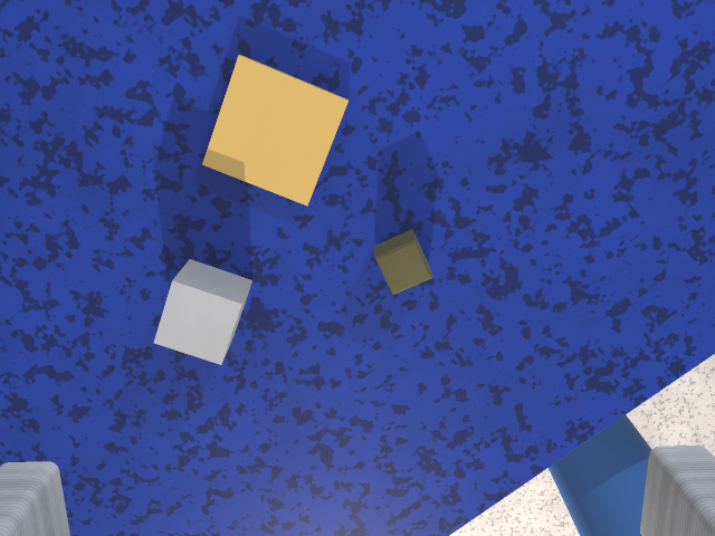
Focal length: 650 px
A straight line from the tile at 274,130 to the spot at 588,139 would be 148 mm long.
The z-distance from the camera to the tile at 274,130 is 301 mm.
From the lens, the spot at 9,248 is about 325 mm away.
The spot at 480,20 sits 293 mm from the camera.
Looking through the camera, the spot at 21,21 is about 293 mm away.
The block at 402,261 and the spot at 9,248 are 195 mm apart.
